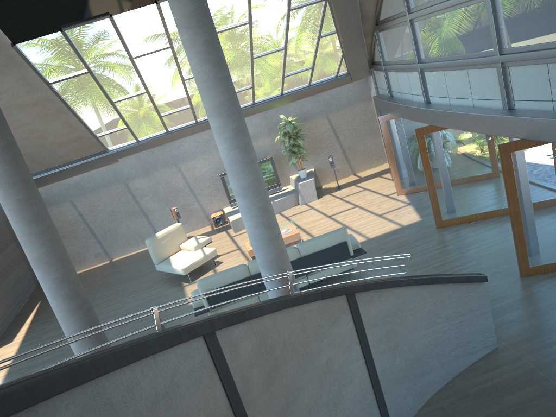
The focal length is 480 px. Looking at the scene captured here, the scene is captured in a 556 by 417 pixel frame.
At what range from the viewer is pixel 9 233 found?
42.6 feet

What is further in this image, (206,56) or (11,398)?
(206,56)

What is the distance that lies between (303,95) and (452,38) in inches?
221

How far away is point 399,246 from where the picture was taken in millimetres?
8948

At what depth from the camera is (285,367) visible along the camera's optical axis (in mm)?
3452

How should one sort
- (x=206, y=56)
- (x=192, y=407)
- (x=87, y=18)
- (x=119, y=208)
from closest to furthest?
(x=192, y=407) < (x=206, y=56) < (x=87, y=18) < (x=119, y=208)

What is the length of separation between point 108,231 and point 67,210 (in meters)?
1.22

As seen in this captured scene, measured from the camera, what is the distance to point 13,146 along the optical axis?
4893mm

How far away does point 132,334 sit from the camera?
3.93 m

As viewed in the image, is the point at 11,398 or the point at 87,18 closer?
the point at 11,398

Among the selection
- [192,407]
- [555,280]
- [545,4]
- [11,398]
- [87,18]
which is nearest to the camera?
[11,398]

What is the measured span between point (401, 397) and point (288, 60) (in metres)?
8.05

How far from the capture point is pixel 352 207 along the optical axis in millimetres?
11804

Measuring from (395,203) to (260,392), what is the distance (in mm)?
8667

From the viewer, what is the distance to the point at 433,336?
5.13m

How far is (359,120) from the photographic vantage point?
14225 millimetres

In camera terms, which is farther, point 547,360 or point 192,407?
point 547,360

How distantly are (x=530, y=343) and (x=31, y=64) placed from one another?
8.32 meters

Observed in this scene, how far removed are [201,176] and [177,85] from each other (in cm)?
390

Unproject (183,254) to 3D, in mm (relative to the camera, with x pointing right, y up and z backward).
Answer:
(-2152, -1042, -10937)

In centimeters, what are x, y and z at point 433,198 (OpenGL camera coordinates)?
(292, 18, -904)

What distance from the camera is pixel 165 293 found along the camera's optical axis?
1021 cm

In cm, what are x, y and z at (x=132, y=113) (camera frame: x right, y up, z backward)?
(-320, 210, -1062)
